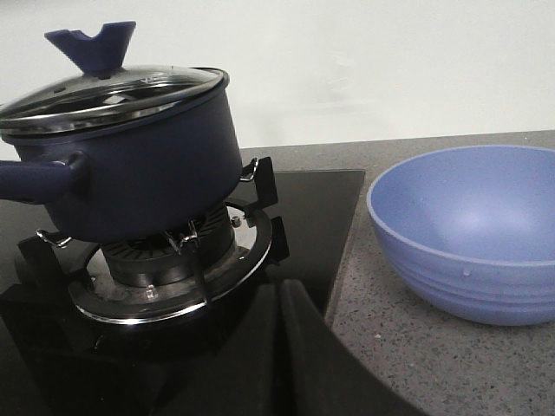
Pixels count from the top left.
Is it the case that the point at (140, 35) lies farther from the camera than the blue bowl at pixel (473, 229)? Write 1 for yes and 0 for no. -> 1
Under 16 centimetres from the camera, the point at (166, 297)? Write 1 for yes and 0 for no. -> 0
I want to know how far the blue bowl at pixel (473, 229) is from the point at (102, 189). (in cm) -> About 26.8 centimetres.
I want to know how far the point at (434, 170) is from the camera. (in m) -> About 0.315 metres.
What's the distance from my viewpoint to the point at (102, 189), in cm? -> About 27.7 centimetres.
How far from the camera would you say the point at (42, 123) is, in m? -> About 0.256 metres.
